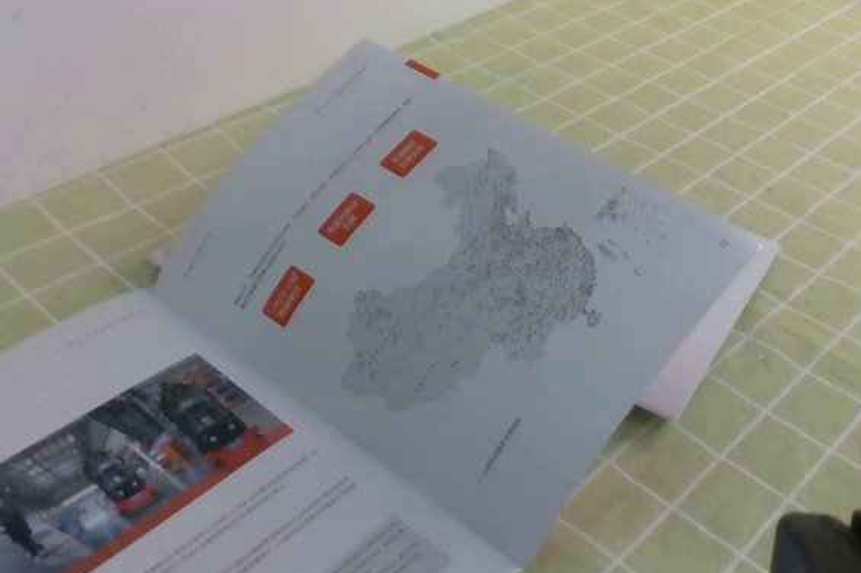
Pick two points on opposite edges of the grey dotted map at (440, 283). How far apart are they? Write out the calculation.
Physical size ≈ 12.9 cm
Opposite edges: (351, 320), (572, 230)
Apparent size = sqrt((572 - 351)^2 + (320 - 230)^2) = 239 px
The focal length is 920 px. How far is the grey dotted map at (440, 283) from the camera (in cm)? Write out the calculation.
Depth = focal length * physical size / apparent size = 920 * 12.9 / 239 = 49.7 cm
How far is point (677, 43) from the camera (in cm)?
88.8
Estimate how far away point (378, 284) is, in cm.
50.4
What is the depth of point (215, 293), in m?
0.539
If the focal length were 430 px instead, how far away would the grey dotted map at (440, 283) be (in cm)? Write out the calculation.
Depth = focal length * physical size / apparent size = 430 * 12.9 / 239 = 23.2 cm
